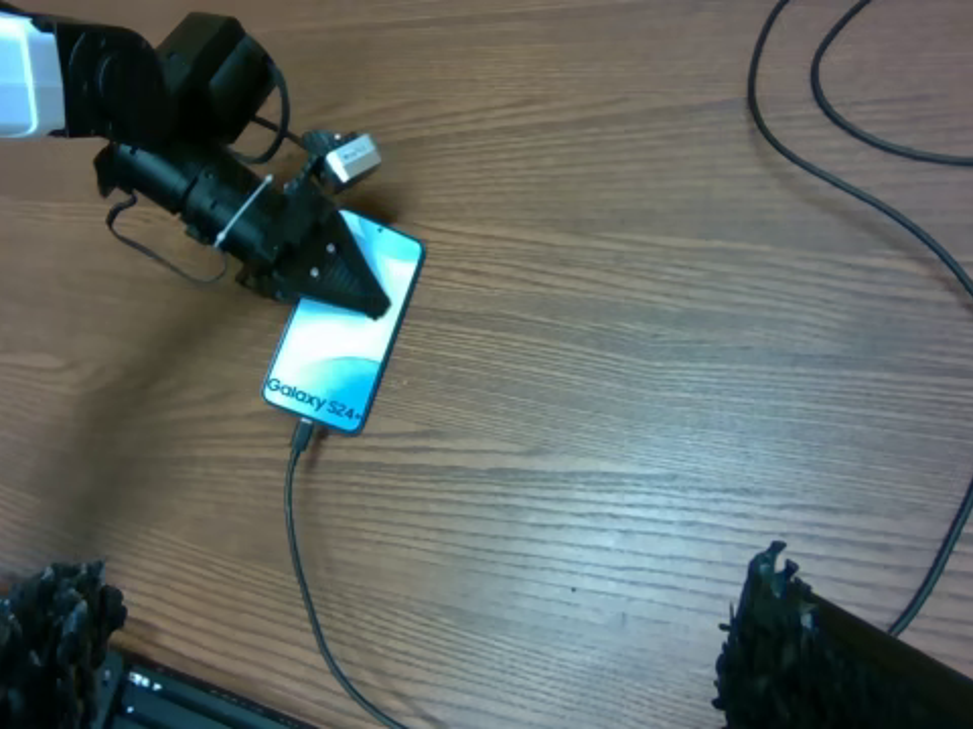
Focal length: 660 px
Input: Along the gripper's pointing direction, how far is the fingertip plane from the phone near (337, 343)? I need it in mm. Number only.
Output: 373
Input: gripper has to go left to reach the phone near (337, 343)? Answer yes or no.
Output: Yes.
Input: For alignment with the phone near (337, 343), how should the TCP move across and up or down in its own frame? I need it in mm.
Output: 66 to the left, 117 down
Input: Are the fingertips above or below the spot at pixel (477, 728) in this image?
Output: Above.
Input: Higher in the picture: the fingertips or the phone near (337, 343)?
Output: The phone near (337, 343).
